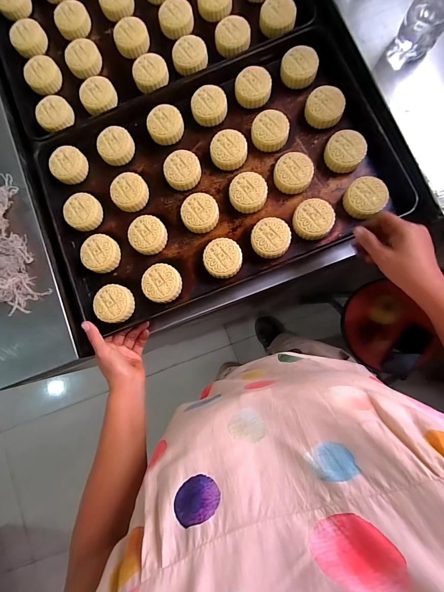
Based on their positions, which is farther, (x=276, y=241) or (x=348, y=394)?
(x=276, y=241)

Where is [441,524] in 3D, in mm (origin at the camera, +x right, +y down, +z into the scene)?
(122, 127, 160)

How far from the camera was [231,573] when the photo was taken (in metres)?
0.171

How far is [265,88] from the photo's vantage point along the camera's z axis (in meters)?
0.524

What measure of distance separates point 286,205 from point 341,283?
77.8 cm

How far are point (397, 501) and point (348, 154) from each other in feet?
1.611

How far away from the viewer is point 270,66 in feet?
1.774

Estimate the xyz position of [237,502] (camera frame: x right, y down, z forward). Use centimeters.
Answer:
(1.1, 14.9, 20.7)

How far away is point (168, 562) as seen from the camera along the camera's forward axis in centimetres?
18.4

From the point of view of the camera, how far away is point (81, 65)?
1.854 feet

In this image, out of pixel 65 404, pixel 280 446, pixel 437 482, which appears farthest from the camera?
pixel 65 404

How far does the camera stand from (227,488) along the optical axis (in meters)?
0.218

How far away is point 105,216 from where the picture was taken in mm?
554

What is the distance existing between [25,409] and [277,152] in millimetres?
1668

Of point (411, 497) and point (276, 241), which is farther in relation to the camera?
point (276, 241)

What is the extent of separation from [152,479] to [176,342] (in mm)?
1108

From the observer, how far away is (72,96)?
1.934 feet

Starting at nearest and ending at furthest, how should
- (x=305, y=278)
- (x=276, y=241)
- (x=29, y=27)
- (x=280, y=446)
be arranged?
1. (x=280, y=446)
2. (x=276, y=241)
3. (x=29, y=27)
4. (x=305, y=278)

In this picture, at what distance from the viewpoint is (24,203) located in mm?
537

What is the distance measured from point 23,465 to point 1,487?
127 mm

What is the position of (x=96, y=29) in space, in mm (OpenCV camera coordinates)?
(-257, -548, 592)

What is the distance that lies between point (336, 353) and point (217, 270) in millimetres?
362

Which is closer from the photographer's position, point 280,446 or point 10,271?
point 280,446
